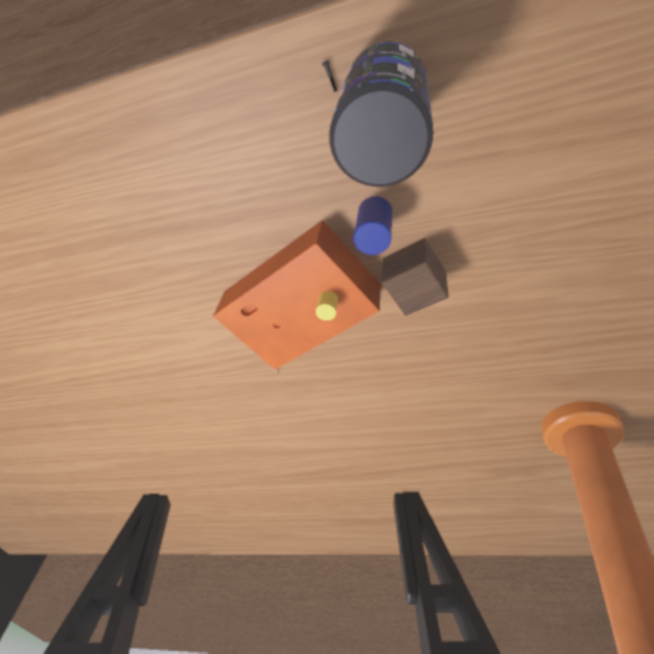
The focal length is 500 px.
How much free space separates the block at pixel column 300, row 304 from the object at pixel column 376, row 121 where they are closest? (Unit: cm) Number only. 10.1
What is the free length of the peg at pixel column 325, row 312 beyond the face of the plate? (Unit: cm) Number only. 2.2
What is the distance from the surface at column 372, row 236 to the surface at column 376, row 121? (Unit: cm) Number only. 13.9
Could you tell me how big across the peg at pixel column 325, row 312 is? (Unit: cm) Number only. 1.9
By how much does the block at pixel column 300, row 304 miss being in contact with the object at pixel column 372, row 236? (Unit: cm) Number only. 3.0
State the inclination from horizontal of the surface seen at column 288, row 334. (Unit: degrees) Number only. 0
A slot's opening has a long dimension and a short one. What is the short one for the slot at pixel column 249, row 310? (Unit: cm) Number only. 1.1
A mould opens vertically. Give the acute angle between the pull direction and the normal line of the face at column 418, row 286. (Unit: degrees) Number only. 0
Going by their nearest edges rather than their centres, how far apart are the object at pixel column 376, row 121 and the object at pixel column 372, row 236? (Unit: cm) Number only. 6.2
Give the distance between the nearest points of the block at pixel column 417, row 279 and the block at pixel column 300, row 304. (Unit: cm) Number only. 1.9
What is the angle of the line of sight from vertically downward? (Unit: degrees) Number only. 41
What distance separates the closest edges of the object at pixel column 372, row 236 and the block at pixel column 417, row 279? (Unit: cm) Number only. 3.1
